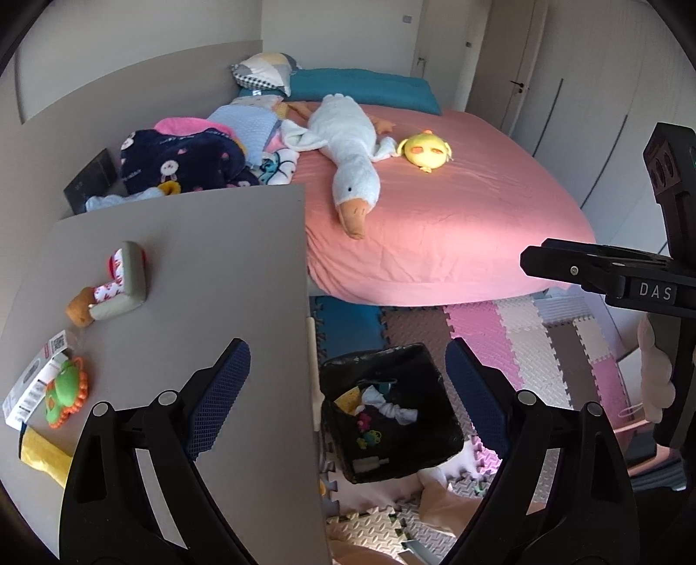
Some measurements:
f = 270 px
between the spot at pixel (537, 300) and the spot at pixel (222, 324) which is further from camera
Answer:
The spot at pixel (537, 300) is farther.
Where along the depth axis is the spot at pixel (259, 89), counting from the camera? No need to be exact.
Answer:
Depth: 135 cm.
Which lies at the greater depth: the spot at pixel (506, 121) or the spot at pixel (506, 335)?
Answer:
Probably the spot at pixel (506, 121).
How much distance separates the camera from the spot at pixel (492, 233)? No need to be exact.
Answer:
86 cm.
8 cm: is the spot at pixel (260, 338) farther than that from the camera?
Answer:
Yes.
